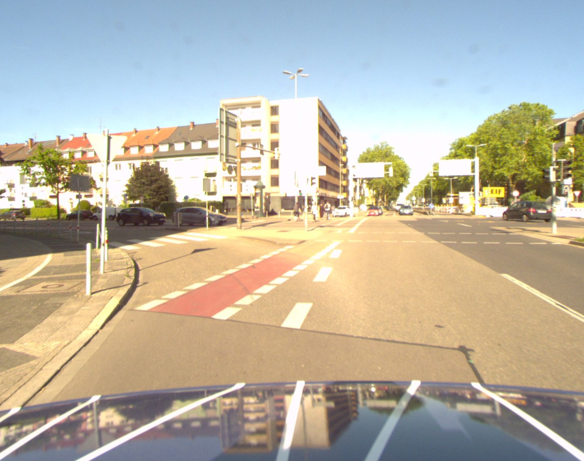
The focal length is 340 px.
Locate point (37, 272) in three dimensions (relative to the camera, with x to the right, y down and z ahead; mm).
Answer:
(-6284, 1022, 8657)

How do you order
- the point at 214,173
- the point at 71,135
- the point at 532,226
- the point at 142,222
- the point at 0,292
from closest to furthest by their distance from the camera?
the point at 0,292
the point at 532,226
the point at 142,222
the point at 214,173
the point at 71,135

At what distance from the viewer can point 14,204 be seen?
2842 inches

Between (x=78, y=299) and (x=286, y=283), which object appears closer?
(x=78, y=299)

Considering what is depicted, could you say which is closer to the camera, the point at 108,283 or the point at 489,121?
the point at 108,283

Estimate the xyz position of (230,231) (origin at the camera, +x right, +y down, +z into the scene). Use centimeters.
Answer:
(-368, 2, 2044)

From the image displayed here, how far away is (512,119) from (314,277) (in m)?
69.9

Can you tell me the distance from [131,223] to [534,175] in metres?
64.5

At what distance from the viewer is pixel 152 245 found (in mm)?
15399

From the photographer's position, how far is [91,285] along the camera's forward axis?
722 centimetres

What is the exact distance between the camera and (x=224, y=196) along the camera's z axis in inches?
2120

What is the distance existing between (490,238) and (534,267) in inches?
283

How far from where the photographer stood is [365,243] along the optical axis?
1429cm

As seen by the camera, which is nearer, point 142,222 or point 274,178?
point 142,222

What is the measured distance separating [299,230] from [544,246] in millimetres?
12208

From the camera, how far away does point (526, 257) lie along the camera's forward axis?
382 inches

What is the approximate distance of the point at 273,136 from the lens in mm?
53540

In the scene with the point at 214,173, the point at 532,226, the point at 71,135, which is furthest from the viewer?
the point at 71,135

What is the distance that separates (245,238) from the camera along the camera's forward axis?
15.6 meters

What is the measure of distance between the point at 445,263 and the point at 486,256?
2093mm

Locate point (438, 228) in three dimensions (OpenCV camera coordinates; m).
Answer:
(9.13, -0.13, 20.94)

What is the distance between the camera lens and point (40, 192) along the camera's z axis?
6892 centimetres

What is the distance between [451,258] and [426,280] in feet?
10.2
